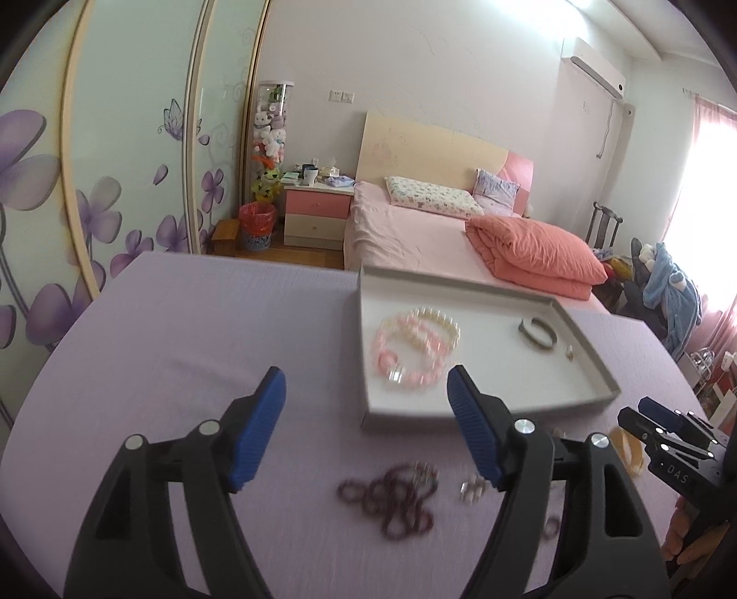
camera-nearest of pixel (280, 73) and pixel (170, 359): pixel (170, 359)
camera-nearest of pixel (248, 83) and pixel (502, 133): pixel (248, 83)
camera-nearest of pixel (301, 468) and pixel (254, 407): pixel (254, 407)
